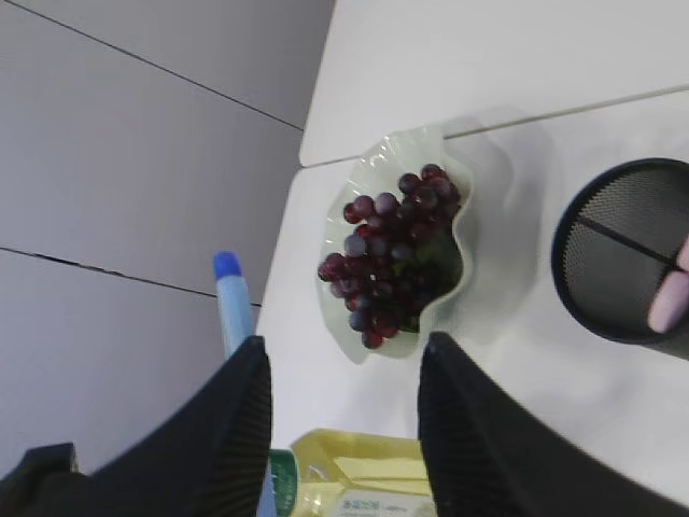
In the frame, is the grape seen at column 355, row 245 left or right of the gripper jaws?
right
Considering only the image's vertical axis, to reach the bottle seen at column 336, row 473, which way does the grape seen at column 355, row 245 need to move?
down
